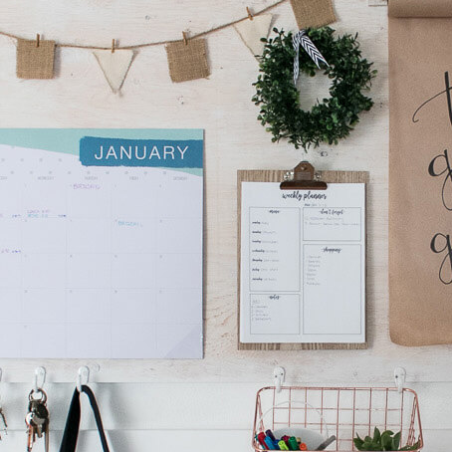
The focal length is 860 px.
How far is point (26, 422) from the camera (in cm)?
153.0
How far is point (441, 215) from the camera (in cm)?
152.1
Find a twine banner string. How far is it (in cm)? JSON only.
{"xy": [131, 45], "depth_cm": 153.0}
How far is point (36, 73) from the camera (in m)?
1.521
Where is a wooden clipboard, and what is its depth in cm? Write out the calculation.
Position in the image: (292, 183)
Edge pixels: (296, 166), (299, 348)
Size in pixels = √((299 - 296)² + (348 - 166)²) = 182 px
Real size ≈ 31.9 cm
Depth = focal length · real size / size in pixels = 860 · 31.9 / 182 = 150.7 cm
